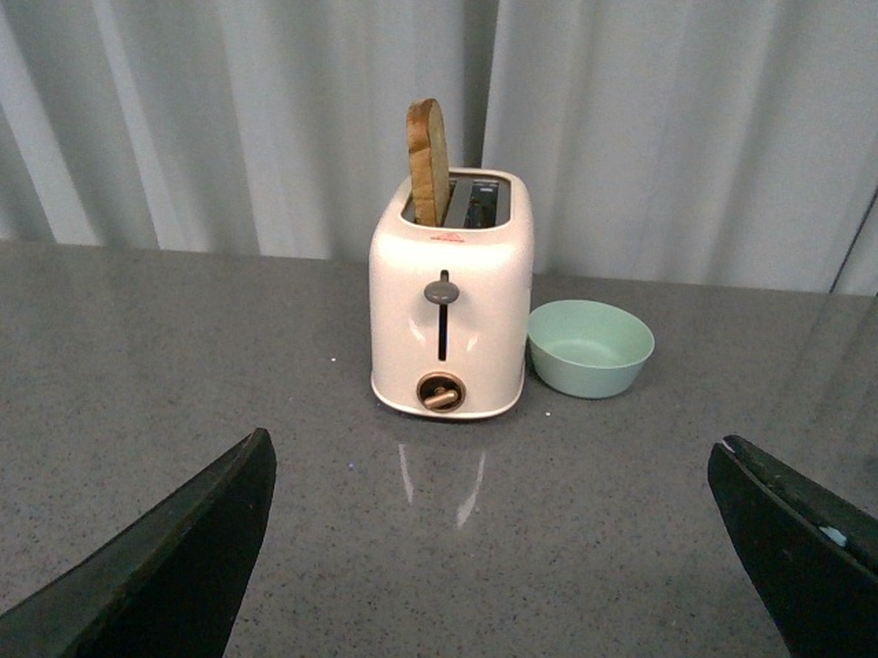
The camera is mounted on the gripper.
<question>how far away is the cream toaster from the camera in this shot</question>
<answer>377 mm</answer>
<question>My fingers vs the cream toaster: how far apart, left to right?</question>
<answer>1 mm left</answer>
